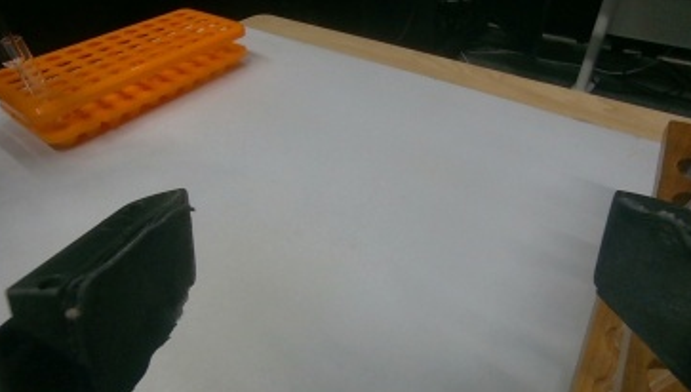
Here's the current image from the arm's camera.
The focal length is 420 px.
What's the depth to the spot at (328, 375)? (in centimeters)
approx. 21.7cm
Depth to the spot at (545, 25), please. (in centimeters)
approx. 151.8cm
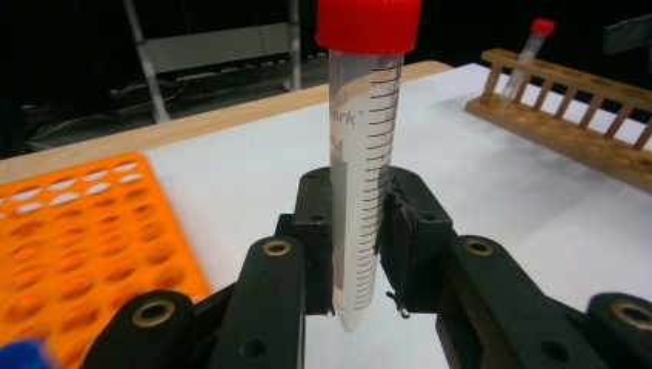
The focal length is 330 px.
What's the depth to the spot at (449, 80)? (in centimeters)
approx. 58.1cm
Depth to the spot at (468, 129), please. (in centimeters)
approx. 44.6cm
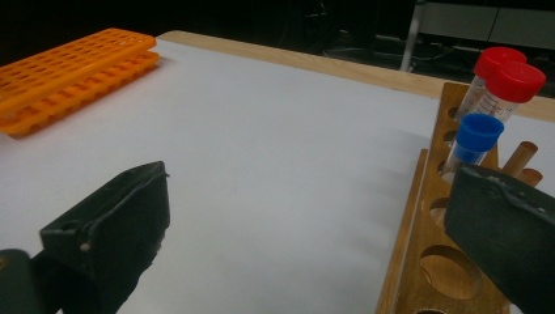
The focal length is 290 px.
What's the depth to the spot at (93, 259)? (in centimeters)
approx. 5.6cm
Depth to the spot at (348, 147), please. (in centimeters)
approx. 30.1cm
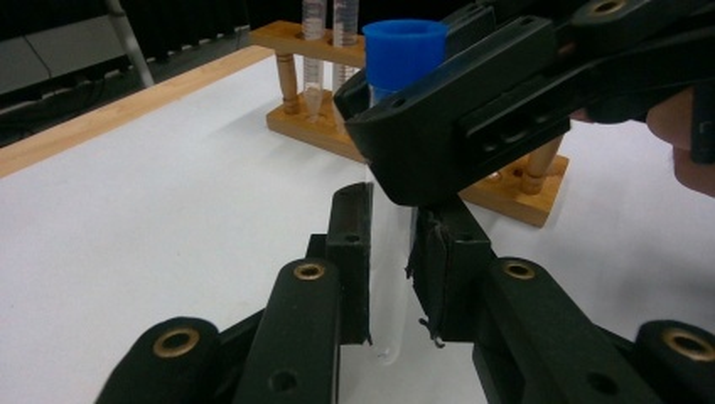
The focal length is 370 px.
What's the depth to the spot at (543, 184)? (in centimeters)
approx. 24.8cm
Depth to the spot at (677, 236), please. (in centimeters)
approx. 23.3cm
